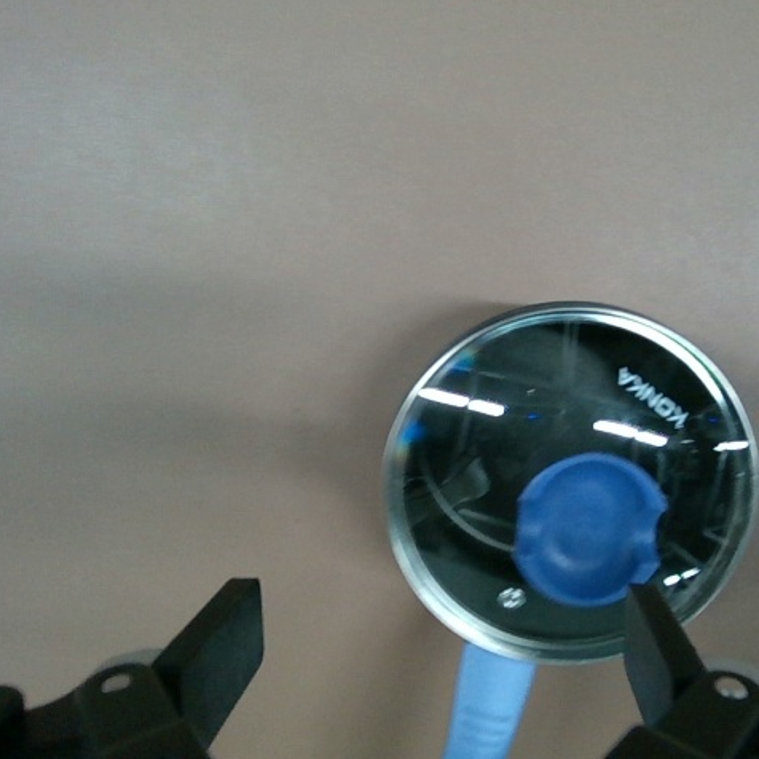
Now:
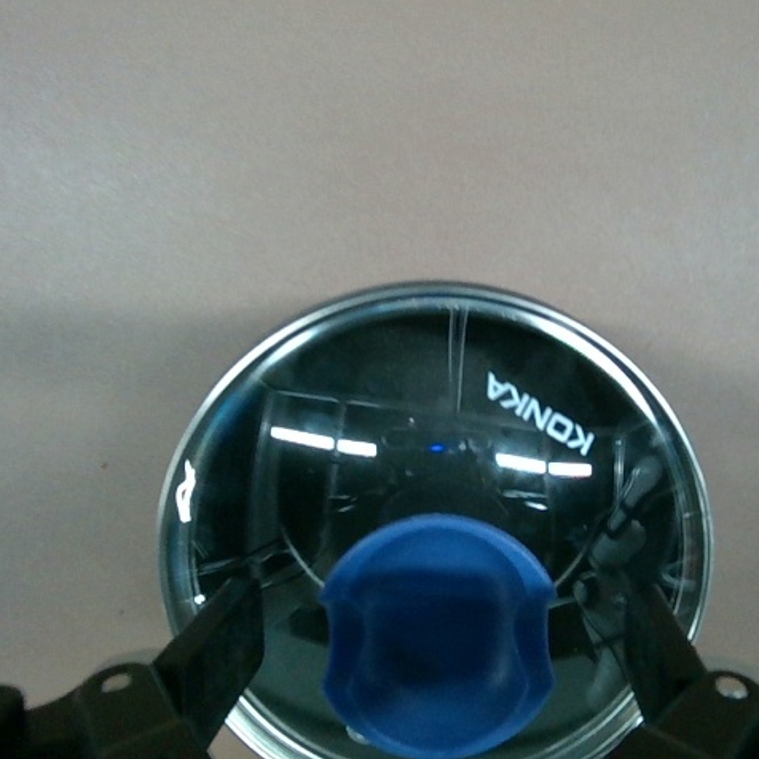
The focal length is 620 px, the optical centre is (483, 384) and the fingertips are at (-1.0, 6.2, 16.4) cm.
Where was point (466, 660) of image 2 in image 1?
[604, 548]
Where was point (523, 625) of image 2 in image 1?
[643, 527]
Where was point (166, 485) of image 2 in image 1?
[394, 428]
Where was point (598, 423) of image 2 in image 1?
[687, 410]
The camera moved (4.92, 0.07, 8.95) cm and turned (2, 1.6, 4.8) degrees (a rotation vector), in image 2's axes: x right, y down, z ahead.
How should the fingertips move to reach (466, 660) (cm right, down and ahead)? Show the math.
Same point in image 1: (604, 548)
Lens distortion: small
Without the rotation = (604, 548) rotated by (-2, -1.6, -4.8) degrees = (601, 560)
Disparity in x = 601 - 466 = 135 px
Pixels from centre = 601 - 483 = 118 px
Depth = (focal length * move right - pixels from centre * move ahead) / disparity = (620 * 4.92 - 118 * 8.95) / 135 = (3050.4 - 1056.1) / 135 = 1994.3 / 135 = 14.8 cm
Right of the camera = (x - centre x) * depth / focal length = (466 - 483) * 14.8 / 620 = -0.4 cm
Down from the camera = (y - centre y) * depth / focal length = (660 - 384) * 14.8 / 620 = 6.6 cm
From the fingertips = (right, down, depth) - fingertips = (-0.4, 6.6, 14.8) - (-1.0, 6.2, 16.4) = (0.6, 0.4, -1.6) cm
Between the fingers? yes
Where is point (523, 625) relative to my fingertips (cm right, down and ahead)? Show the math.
Same point in image 1: (643, 527)
Lens distortion: small
Without the rotation = (643, 527) rotated by (-2, -1.6, -4.8) degrees = (638, 536)
Disparity in x = 638 - 523 = 115 px
Pixels from centre = 638 - 483 = 155 px
Depth = (focal length * move right - pixels from centre * move ahead) / disparity = (620 * 4.92 - 155 * 8.95) / 115 = (3050.4 - 1387.25) / 115 = 1663.15 / 115 = 14.5 cm
Right of the camera = (x - centre x) * depth / focal length = (523 - 483) * 14.5 / 620 = 0.9 cm
Down from the camera = (y - centre y) * depth / focal length = (625 - 384) * 14.5 / 620 = 5.6 cm
From the fingertips = (right, down, depth) - fingertips = (0.9, 5.6, 14.5) - (-1.0, 6.2, 16.4) = (1.9, -0.6, -1.9) cm
Between the fingers? yes
